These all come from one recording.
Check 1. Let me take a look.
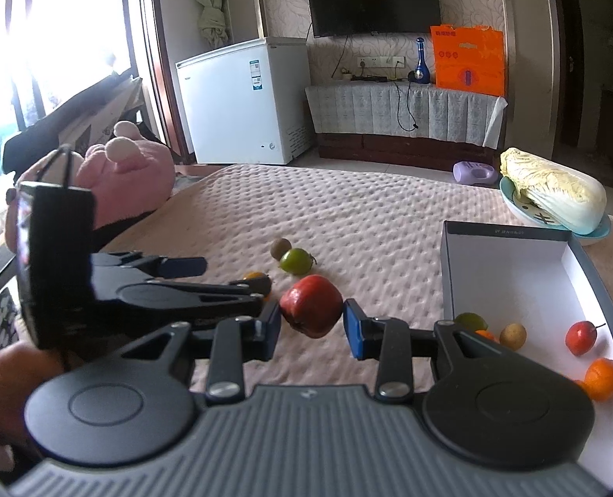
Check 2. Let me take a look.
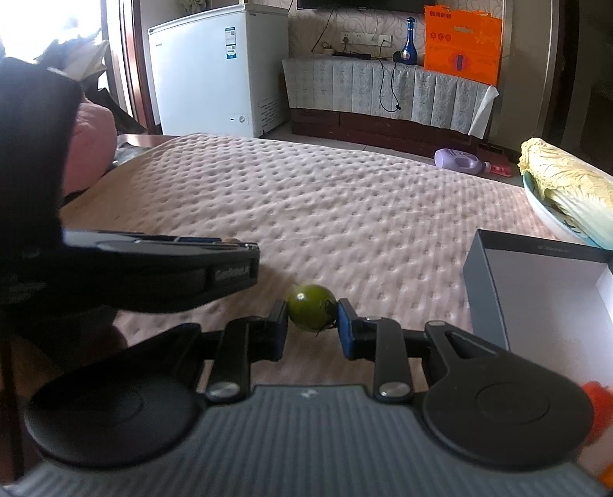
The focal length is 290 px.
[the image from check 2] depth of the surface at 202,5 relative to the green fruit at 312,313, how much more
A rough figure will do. about 147 cm
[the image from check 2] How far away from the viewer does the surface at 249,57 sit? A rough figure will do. about 132 cm
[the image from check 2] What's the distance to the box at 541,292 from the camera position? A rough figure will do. about 18 cm
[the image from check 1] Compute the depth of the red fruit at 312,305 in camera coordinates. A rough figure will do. about 13 cm
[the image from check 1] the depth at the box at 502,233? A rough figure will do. about 27 cm
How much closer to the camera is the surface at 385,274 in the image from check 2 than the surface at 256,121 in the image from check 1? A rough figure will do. 150 cm
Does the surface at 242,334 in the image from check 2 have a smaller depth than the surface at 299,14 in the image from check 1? yes
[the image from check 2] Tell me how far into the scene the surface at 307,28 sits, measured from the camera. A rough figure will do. about 161 cm
